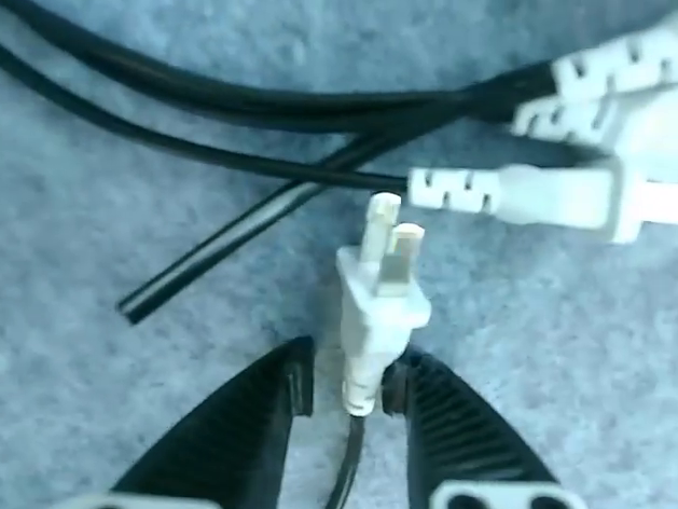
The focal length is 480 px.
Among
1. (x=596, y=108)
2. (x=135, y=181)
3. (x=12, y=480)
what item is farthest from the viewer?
(x=12, y=480)

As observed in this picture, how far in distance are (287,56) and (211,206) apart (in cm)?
3.1

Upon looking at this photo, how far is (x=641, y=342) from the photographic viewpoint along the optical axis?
10.1 cm

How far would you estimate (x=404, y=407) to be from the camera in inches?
3.97

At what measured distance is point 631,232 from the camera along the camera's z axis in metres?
0.07

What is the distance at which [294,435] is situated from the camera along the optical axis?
120 millimetres

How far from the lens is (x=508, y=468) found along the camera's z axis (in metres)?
0.08

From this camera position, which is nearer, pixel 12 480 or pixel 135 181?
pixel 135 181

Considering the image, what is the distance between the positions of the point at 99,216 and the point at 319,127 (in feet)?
0.15

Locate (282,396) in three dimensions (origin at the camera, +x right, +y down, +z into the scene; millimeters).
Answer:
(-11, 29, 99)

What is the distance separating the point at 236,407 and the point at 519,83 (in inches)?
2.98

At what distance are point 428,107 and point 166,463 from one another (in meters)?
0.07

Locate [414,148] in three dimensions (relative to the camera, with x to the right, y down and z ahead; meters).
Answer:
(0.014, -0.019, 0.088)

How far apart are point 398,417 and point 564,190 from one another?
0.07 m

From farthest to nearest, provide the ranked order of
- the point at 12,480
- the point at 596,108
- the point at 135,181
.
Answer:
the point at 12,480
the point at 135,181
the point at 596,108

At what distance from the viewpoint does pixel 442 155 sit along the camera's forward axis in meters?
0.09

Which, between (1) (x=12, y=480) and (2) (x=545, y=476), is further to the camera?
(1) (x=12, y=480)

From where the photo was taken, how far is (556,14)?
3.05 inches

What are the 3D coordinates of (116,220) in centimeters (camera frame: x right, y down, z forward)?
(-4.3, -0.7, 9.6)

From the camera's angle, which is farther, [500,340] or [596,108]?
[500,340]

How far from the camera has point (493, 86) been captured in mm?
75

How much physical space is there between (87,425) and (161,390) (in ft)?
0.08

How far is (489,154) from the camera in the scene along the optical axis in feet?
0.29
